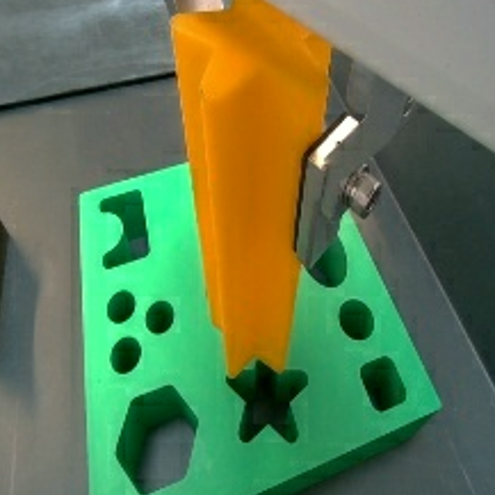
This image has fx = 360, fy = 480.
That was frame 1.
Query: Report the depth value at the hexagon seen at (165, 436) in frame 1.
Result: Around 27.1 centimeters
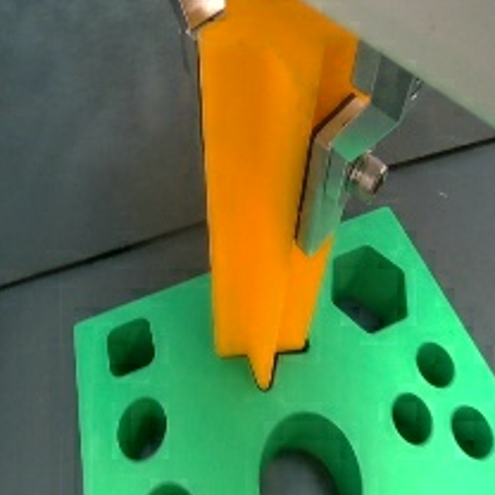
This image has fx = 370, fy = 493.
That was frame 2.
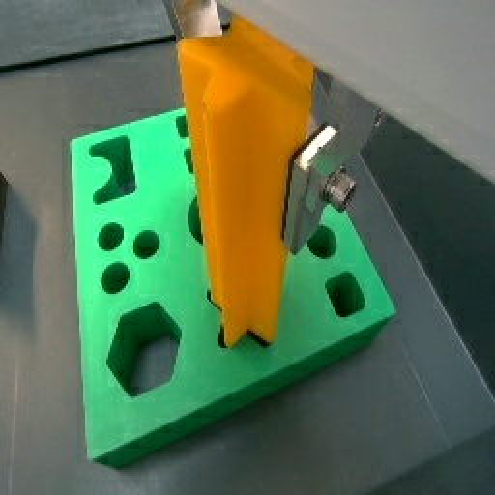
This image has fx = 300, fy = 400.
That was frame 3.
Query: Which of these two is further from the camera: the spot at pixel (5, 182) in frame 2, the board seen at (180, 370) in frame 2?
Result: The spot at pixel (5, 182) in frame 2
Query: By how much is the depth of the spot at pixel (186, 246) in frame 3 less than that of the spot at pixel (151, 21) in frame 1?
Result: 23.4 centimeters
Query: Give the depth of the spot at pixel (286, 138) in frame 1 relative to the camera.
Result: Around 12.0 centimeters
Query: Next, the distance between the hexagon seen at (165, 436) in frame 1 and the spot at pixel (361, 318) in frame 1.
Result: Around 16.8 centimeters
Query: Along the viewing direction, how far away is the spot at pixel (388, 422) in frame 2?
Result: Around 20.3 centimeters
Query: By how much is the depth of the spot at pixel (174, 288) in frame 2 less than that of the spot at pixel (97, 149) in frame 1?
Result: 18.5 centimeters
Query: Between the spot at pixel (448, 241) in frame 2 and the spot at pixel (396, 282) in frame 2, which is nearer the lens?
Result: The spot at pixel (396, 282) in frame 2
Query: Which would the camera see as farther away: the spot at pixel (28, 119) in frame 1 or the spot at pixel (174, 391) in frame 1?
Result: The spot at pixel (28, 119) in frame 1
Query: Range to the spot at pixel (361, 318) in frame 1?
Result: Around 28.0 centimeters
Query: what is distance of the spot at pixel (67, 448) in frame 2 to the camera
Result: Around 24.0 centimeters
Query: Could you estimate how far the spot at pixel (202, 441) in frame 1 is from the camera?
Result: Around 22.4 centimeters
